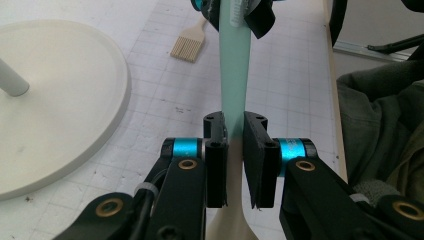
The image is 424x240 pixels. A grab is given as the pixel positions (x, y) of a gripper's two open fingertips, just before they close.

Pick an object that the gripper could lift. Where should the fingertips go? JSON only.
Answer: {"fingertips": [[173, 33], [212, 44]]}

